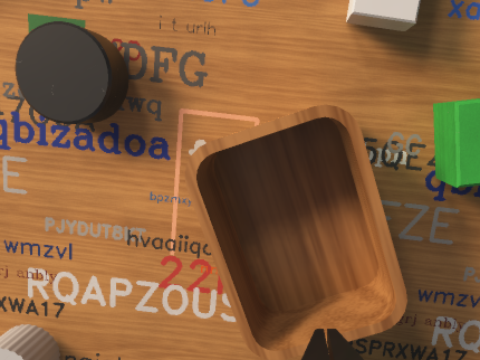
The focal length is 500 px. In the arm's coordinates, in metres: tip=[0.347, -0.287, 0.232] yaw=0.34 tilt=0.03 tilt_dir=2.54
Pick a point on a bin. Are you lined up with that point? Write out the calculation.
Bin: at (297, 230)
Going straight down, the gripper lands at: (308, 219)
Offset right in the picture ≈ -0.006 m
Offset up in the picture ≈ -0.006 m
Picture right, in the arm's axes = (cos(yaw), sin(yaw)) = (cos(0.34), sin(0.34)) = (0.943, 0.333)
Picture up, in the arm's axes = (-sin(yaw), cos(yaw)) = (-0.333, 0.943)
Move = offset right × picture right + offset up × picture up = -0.006 × (0.943, 0.333) + (-0.006) × (-0.333, 0.943) = (-0.004, -0.008) m
New position = tip + move = (0.347, -0.287) + (-0.004, -0.008) = (0.343, -0.295) m
Length of the move = √((-0.004)² + (-0.008)²) = 0.009 m
Lined up (within 0.02 m)? 0.009 < 0.02, so yes
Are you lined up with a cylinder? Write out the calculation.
Cylinder: at (70, 74)
Going straight down, the gripper lands at: (308, 219)
Offset right in the picture ≈ -0.111 m
Offset up in the picture ≈ 0.078 m
Picture right, in the arm's axes = (cos(yaw), sin(yaw)) = (cos(0.34), sin(0.34)) = (0.943, 0.333)
Picture up, in the arm's axes = (-sin(yaw), cos(yaw)) = (-0.333, 0.943)
Move = offset right × picture right + offset up × picture up = -0.111 × (0.943, 0.333) + 0.078 × (-0.333, 0.943) = (-0.131, 0.037) m
New position = tip + move = (0.347, -0.287) + (-0.131, 0.037) = (0.216, -0.250) m
Length of the move = √((-0.131)² + 0.037²) = 0.136 m
Lined up (within 0.02 m)? 0.136 ≥ 0.02, so no
